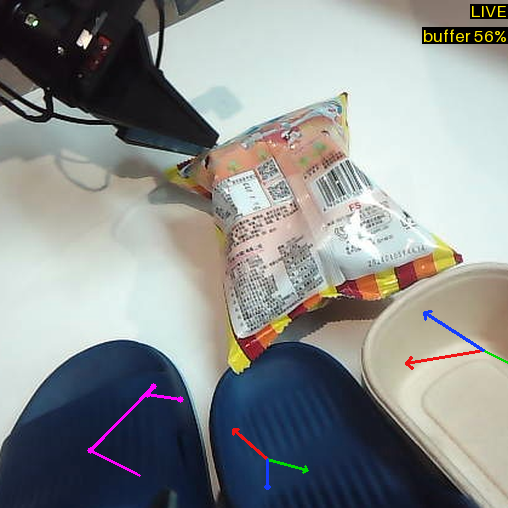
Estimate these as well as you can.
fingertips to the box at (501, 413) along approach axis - 0.156 m
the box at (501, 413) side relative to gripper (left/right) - right
